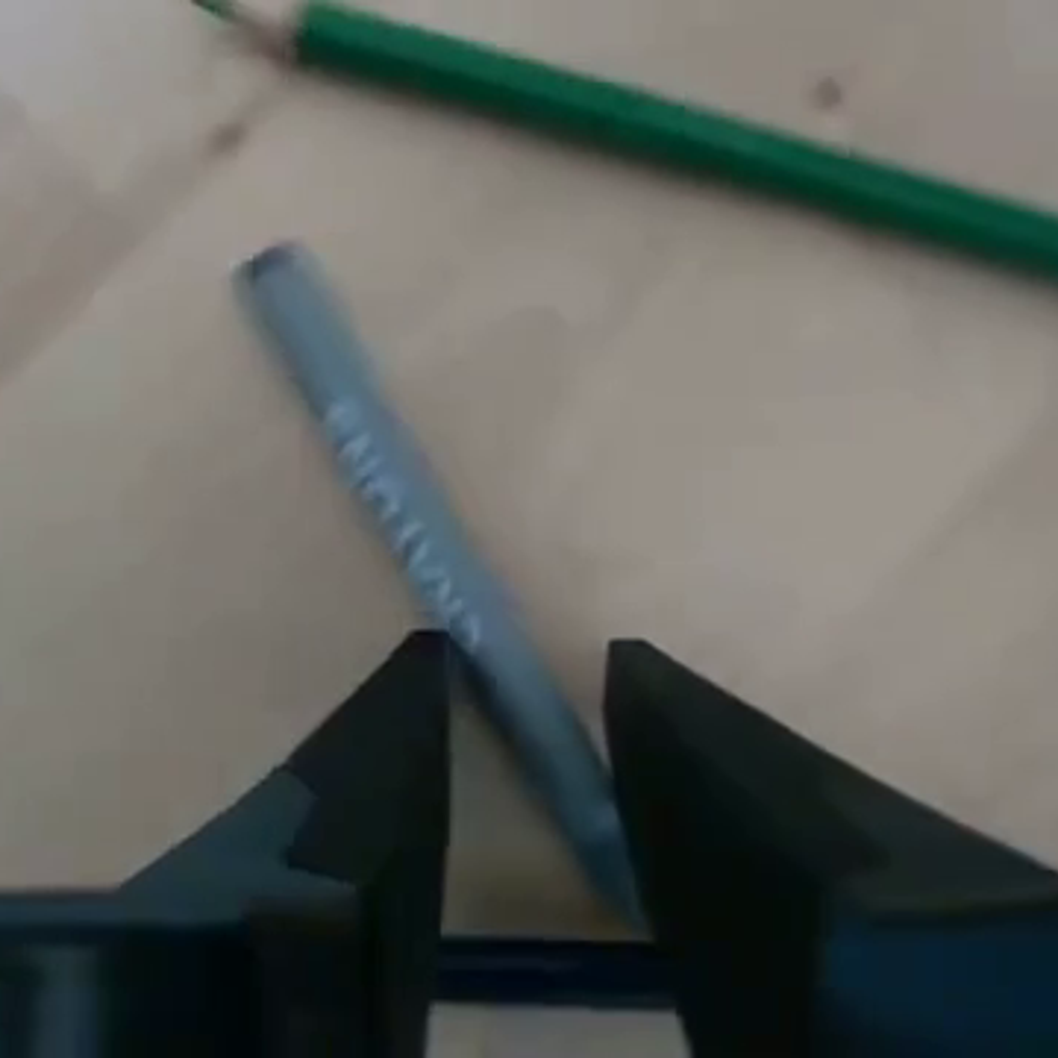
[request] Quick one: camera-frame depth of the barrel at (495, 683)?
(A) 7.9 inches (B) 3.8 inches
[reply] (B) 3.8 inches
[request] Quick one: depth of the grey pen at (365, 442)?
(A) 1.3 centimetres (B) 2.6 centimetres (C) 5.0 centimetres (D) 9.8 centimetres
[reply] (D) 9.8 centimetres
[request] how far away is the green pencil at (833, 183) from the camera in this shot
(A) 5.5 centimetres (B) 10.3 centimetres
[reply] (B) 10.3 centimetres
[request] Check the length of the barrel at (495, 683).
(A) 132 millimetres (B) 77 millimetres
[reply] (B) 77 millimetres
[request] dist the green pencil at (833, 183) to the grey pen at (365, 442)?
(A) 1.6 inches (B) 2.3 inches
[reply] (B) 2.3 inches
